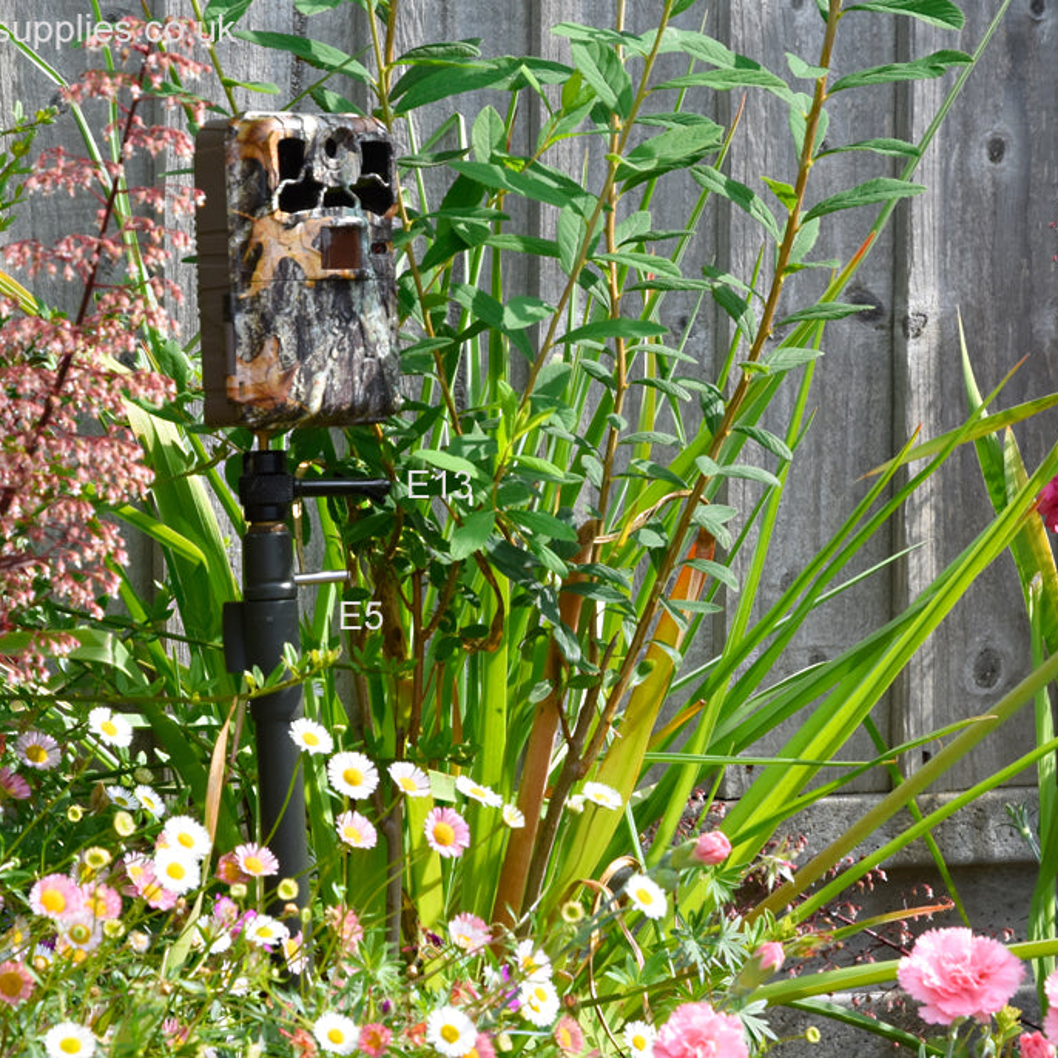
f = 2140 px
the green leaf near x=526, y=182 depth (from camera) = 0.931 m
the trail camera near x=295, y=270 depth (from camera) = 0.933 m
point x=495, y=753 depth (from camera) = 1.092 m
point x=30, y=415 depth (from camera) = 0.847 m
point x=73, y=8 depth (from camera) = 1.267 m
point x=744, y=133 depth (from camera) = 1.373 m
